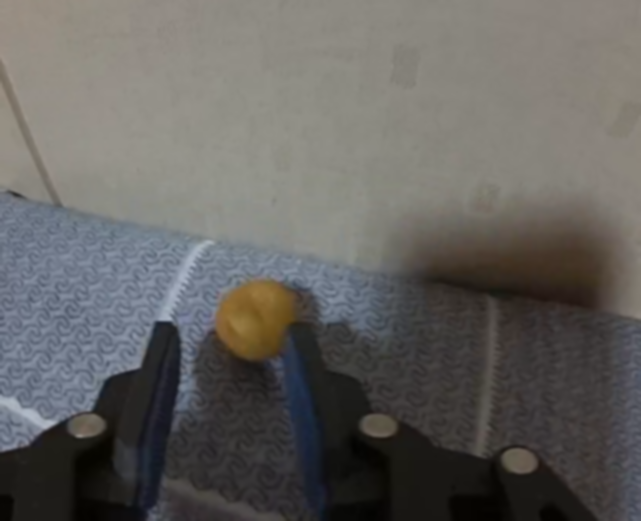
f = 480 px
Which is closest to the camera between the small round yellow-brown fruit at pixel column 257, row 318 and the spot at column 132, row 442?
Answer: The spot at column 132, row 442 is the nearer one.
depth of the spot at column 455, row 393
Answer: Close to 14.7 centimetres.
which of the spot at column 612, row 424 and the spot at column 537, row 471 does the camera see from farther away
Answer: That's the spot at column 612, row 424.
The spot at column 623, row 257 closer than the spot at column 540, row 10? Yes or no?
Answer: no
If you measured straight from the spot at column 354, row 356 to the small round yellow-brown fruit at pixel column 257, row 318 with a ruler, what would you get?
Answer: 3.7 centimetres
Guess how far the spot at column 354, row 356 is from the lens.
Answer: I'd say 15.2 centimetres.
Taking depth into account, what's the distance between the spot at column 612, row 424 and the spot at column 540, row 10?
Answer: It's about 13.5 centimetres.
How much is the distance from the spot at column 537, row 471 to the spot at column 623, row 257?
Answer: Estimated: 11.3 centimetres.
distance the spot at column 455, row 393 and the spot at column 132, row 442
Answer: Best guess: 10.5 centimetres.
